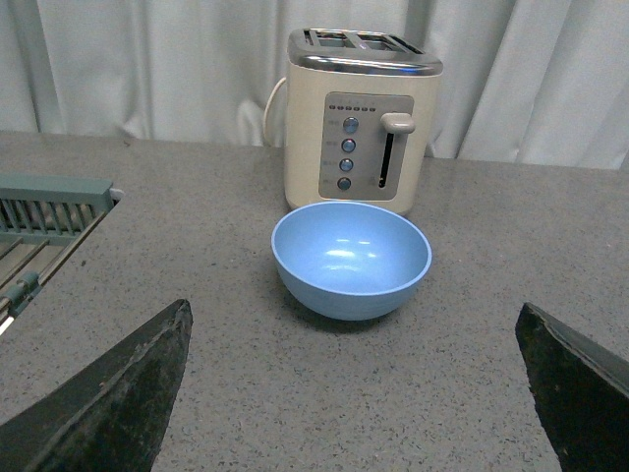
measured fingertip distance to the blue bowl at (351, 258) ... 30 cm
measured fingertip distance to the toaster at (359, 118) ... 32 cm
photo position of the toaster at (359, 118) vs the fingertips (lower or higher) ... higher
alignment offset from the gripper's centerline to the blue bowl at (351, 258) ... 3 cm to the right / 15 cm down
